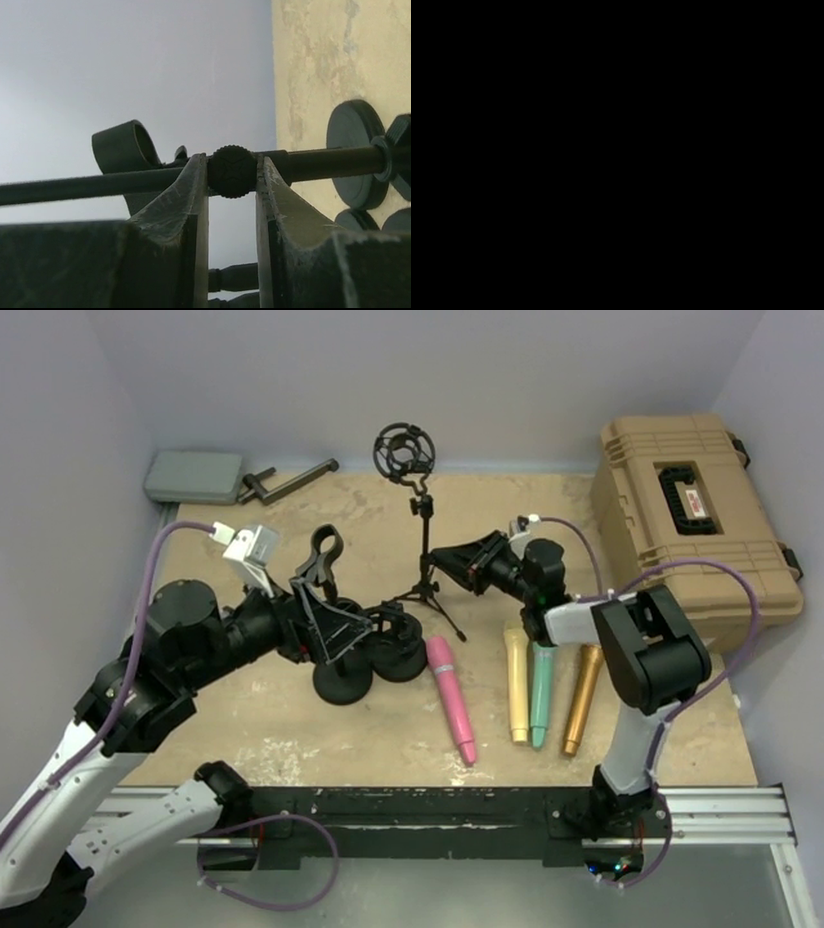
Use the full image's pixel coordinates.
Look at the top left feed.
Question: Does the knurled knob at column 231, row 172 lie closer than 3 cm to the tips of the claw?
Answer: yes

